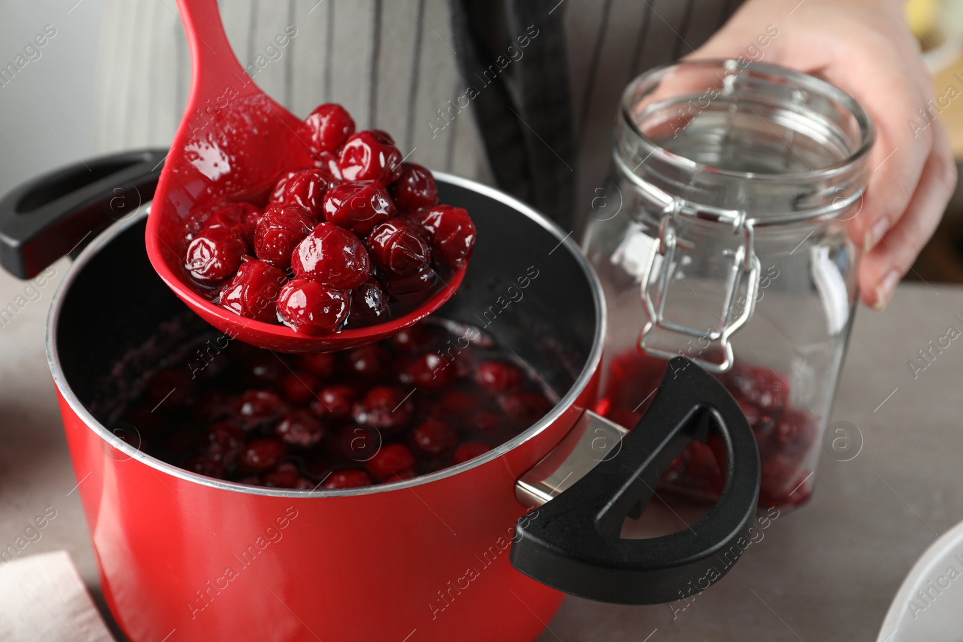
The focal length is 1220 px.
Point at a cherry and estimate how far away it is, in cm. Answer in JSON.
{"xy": [331, 258], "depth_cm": 38.4}
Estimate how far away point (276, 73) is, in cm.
60.0
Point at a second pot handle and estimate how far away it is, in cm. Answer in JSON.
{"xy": [628, 488], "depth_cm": 36.0}
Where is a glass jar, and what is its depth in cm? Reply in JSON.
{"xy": [733, 252], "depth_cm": 44.1}
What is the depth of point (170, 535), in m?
0.362
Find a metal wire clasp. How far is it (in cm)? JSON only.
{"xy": [731, 284], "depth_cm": 42.6}
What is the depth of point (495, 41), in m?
0.576
